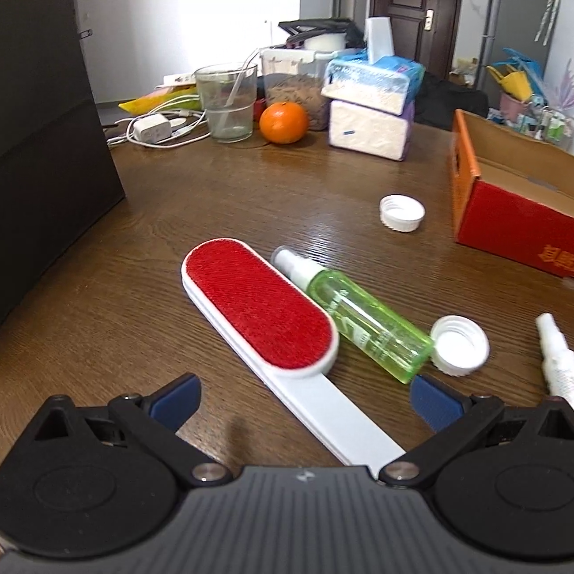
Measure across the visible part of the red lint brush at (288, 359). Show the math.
Actual size ≈ 5.4 cm
Opposite edges: (264, 382), (332, 320)
Size in pixels = √((332 - 264)² + (382 - 320)²) = 92 px
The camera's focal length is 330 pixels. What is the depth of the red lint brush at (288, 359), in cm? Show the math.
Depth = focal length × actual size / size in pixels = 330 × 5.4 / 92 = 19.4 cm
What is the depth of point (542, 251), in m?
0.25
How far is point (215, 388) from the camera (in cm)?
19.3
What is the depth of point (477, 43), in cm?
284.7
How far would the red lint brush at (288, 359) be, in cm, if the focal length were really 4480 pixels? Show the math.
Depth = focal length × actual size / size in pixels = 4480 × 5.4 / 92 = 263.0 cm
